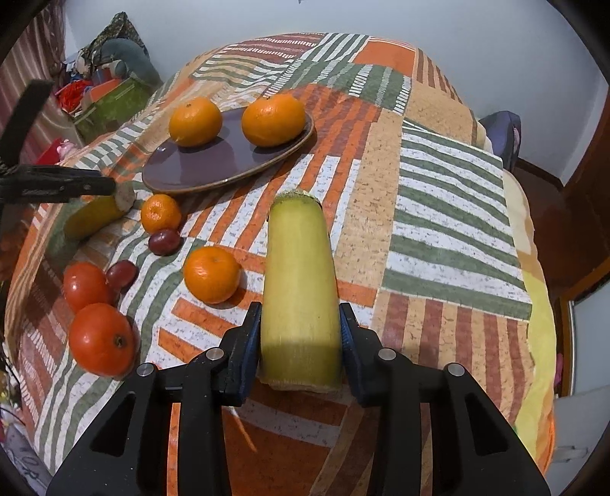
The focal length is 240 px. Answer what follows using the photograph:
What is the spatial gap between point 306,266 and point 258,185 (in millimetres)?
103

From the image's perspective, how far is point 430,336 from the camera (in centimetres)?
11.6

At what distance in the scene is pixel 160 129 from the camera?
283 mm

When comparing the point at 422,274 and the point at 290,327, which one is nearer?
the point at 290,327

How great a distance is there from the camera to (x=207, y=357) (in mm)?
74

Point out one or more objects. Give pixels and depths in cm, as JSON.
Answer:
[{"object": "plate", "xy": [214, 160], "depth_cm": 22.1}]

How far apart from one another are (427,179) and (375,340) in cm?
15.1

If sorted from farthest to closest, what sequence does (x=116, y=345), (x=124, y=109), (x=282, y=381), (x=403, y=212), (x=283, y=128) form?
(x=124, y=109)
(x=283, y=128)
(x=403, y=212)
(x=116, y=345)
(x=282, y=381)

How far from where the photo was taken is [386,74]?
278mm

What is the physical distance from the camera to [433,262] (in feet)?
0.45

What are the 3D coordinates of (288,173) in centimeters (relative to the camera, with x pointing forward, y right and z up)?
(18.7, -0.8, 6.6)

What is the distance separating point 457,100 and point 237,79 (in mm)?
414

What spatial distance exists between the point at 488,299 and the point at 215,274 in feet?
0.58

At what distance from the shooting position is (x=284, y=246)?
11.5 cm

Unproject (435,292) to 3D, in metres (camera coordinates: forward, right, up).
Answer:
(0.130, 0.086, -0.025)

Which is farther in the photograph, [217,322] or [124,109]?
[124,109]

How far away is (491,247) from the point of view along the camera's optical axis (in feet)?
0.47

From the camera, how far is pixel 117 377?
106 millimetres
